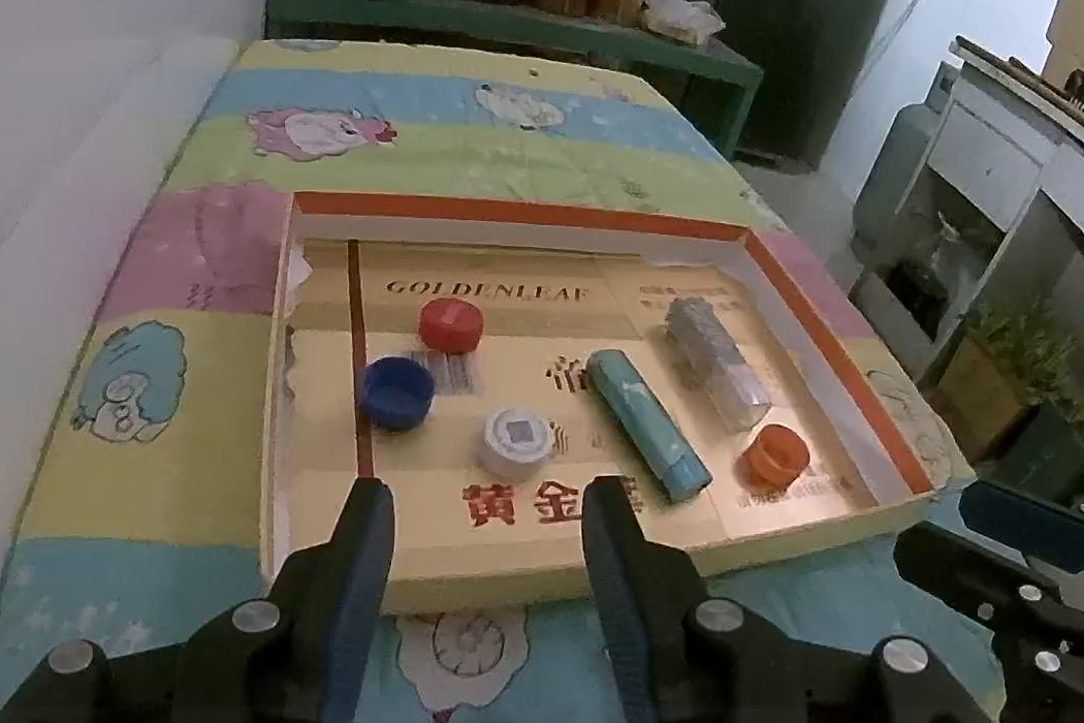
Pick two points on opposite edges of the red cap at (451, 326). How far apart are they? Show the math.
Physical size ≈ 3.1 cm
Edge pixels: (418, 326), (484, 326)
Size in pixels = 484 - 418 = 66 px
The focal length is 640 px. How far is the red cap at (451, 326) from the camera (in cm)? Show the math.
Depth = focal length × physical size / size in pixels = 640 × 3.1 / 66 = 30.1 cm
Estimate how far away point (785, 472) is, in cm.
27.3
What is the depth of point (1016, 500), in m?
0.15
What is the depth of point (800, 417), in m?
0.32
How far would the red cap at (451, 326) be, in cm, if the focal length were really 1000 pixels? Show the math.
Depth = focal length × physical size / size in pixels = 1000 × 3.1 / 66 = 47.0 cm
